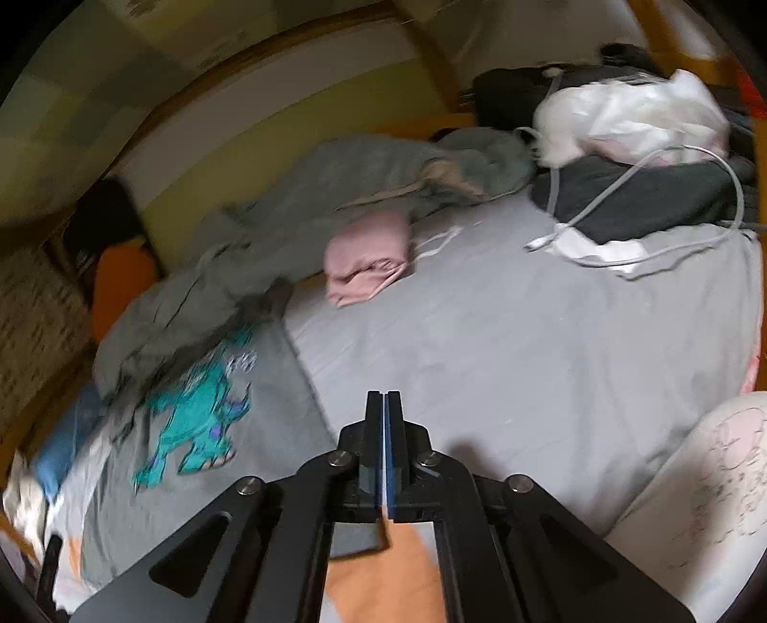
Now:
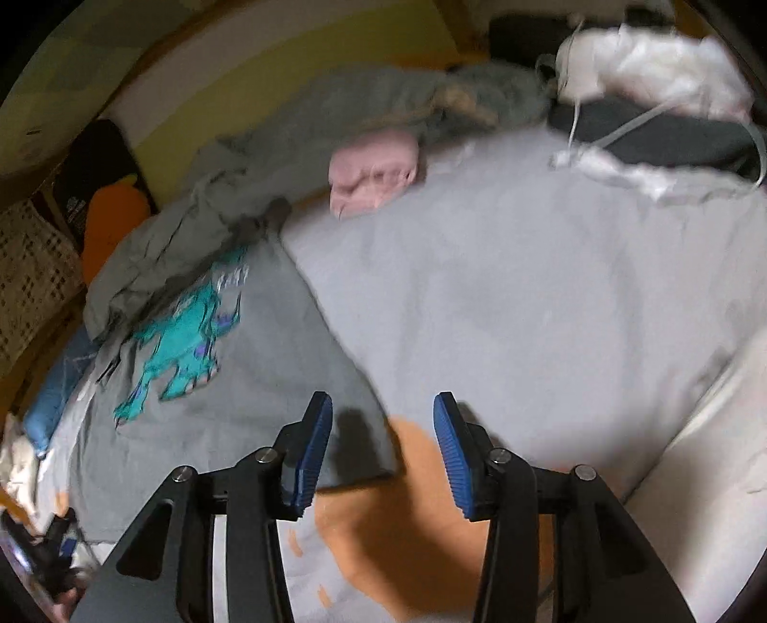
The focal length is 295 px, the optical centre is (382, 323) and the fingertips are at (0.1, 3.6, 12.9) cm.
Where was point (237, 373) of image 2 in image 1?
[250, 458]
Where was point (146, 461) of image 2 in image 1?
[167, 525]
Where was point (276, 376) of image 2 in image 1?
[285, 467]
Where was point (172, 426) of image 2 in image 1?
[190, 498]
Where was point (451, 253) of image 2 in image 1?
[433, 355]
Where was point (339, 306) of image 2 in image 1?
[336, 407]
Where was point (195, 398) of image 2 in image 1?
[211, 475]
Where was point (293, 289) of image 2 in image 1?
[296, 385]
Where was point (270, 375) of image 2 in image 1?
[280, 466]
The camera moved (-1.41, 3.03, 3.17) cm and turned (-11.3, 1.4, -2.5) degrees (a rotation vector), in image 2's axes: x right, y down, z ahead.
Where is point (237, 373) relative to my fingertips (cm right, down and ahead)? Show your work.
In image 1: (250, 458)
Lens distortion: too large to triangulate
Depth ≈ 20.5 cm
Right of the camera ≈ -11.2 cm
Down from the camera ≈ 3.8 cm
From the fingertips = (right, down, depth) − fingertips = (-11.2, 3.8, 20.5) − (0.1, 3.6, 12.9) = (-11.3, 0.2, 7.6) cm
If I closed now, would that point be between the fingertips? no
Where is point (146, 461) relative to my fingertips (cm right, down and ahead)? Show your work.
In image 1: (167, 525)
Lens distortion: too large to triangulate
Depth ≈ 17.6 cm
Right of the camera ≈ -20.9 cm
Down from the camera ≈ 12.3 cm
From the fingertips = (right, down, depth) − fingertips = (-20.9, 12.3, 17.6) − (0.1, 3.6, 12.9) = (-21.0, 8.7, 4.7) cm
If I closed now, would that point be between the fingertips? no
